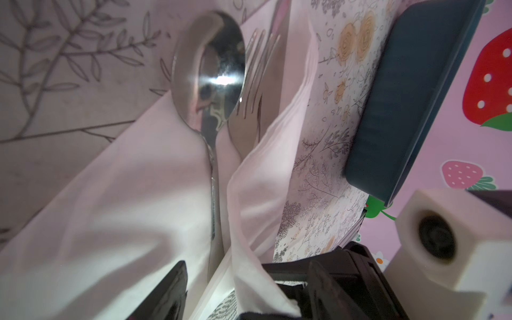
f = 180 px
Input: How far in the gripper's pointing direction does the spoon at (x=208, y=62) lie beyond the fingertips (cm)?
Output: roughly 3.2cm
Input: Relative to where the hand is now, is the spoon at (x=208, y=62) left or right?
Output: left
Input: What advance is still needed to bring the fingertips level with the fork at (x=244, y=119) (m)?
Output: roughly 0.047m
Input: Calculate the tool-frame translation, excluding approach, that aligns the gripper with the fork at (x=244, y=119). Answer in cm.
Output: 0.1cm to the left and 6.4cm up
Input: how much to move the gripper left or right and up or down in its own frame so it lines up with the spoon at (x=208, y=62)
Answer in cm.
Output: 1.7cm to the left and 9.1cm up
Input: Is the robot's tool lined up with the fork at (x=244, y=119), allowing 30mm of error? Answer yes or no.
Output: no
